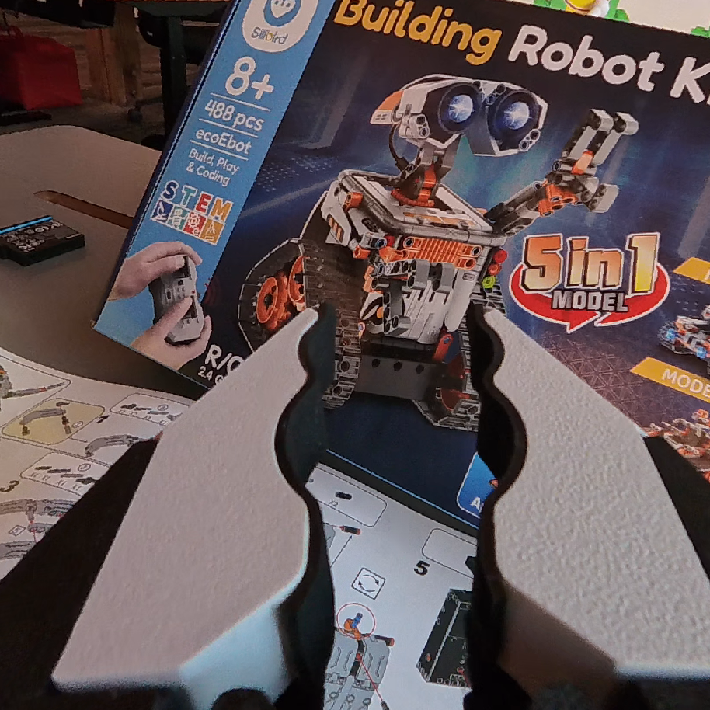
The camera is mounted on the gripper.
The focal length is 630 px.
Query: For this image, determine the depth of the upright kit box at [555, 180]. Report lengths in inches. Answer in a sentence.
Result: From where the picture was taken, the upright kit box at [555, 180] is about 10.2 inches away.
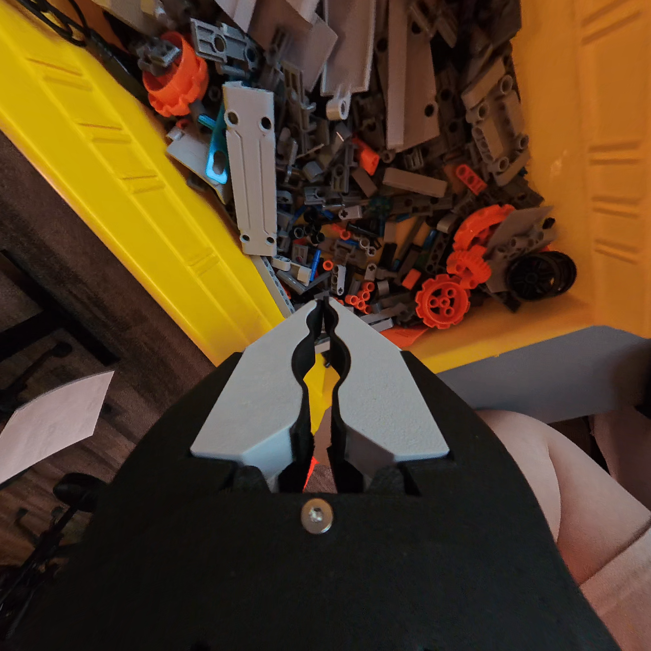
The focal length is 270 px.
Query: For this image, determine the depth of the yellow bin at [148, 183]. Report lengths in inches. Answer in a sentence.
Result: From where the picture was taken, the yellow bin at [148, 183] is about 5.5 inches away.
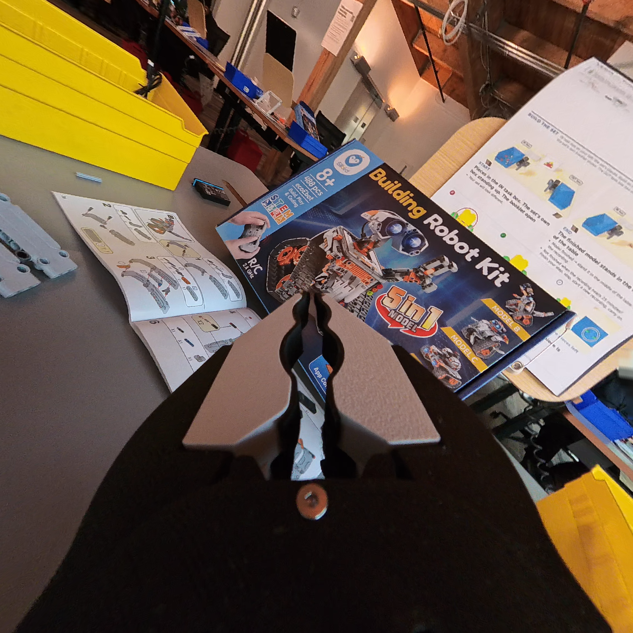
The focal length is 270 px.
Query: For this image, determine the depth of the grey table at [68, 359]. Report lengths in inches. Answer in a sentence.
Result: From where the picture was taken, the grey table at [68, 359] is about 6.8 inches away.
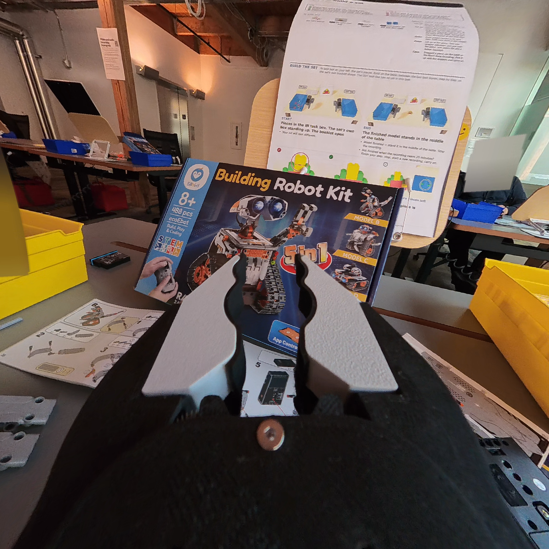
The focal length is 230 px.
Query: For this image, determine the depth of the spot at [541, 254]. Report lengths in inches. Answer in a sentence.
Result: From where the picture was taken, the spot at [541, 254] is about 52.3 inches away.
